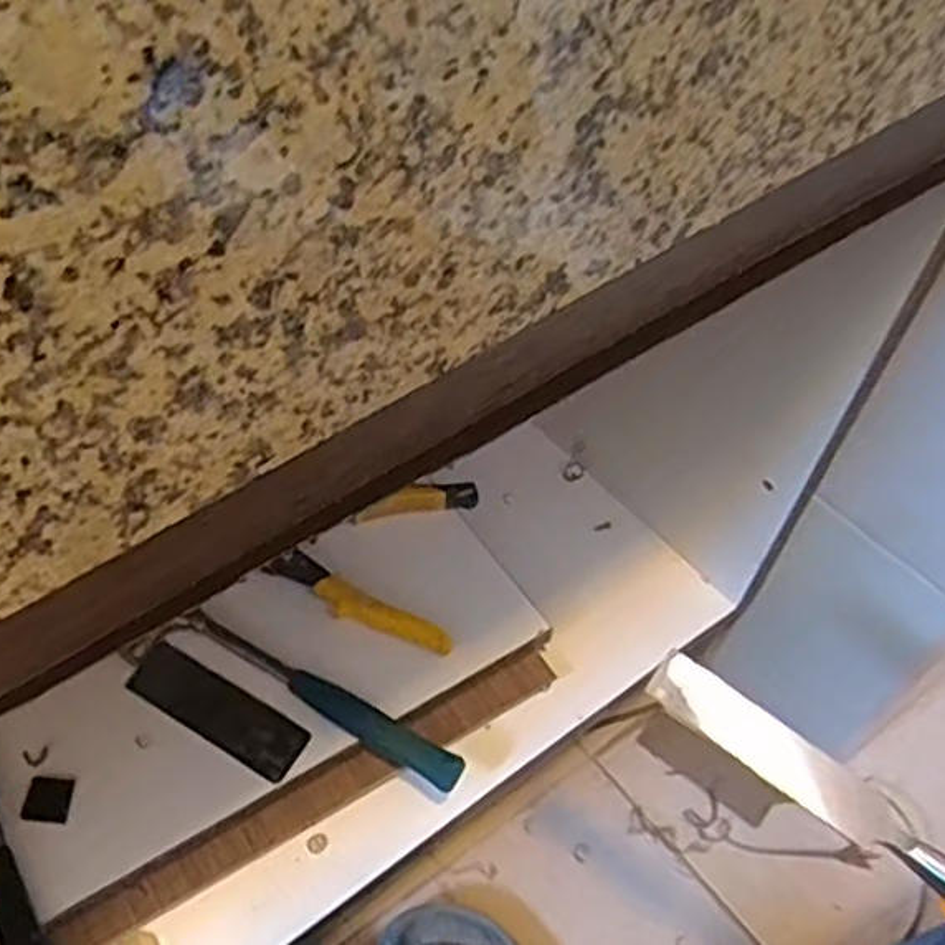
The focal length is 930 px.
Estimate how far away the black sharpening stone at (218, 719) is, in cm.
64.5
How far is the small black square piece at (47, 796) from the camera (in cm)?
61.5
